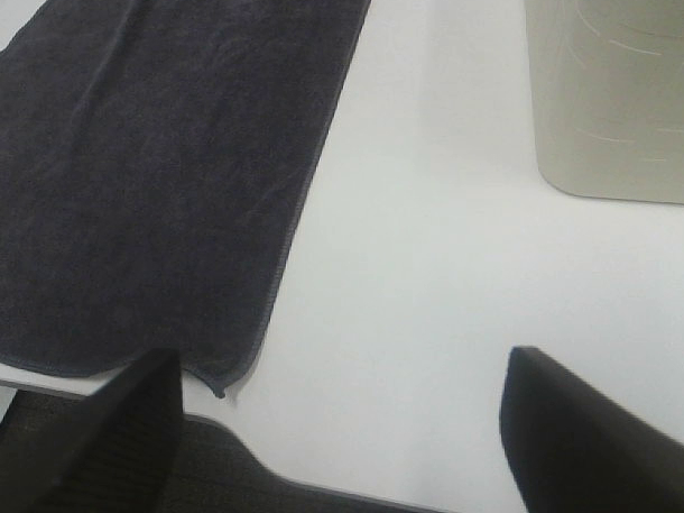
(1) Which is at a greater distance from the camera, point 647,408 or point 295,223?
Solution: Point 295,223.
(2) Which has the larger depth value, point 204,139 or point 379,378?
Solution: Point 204,139.
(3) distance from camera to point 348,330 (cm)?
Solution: Approximately 35.3cm.
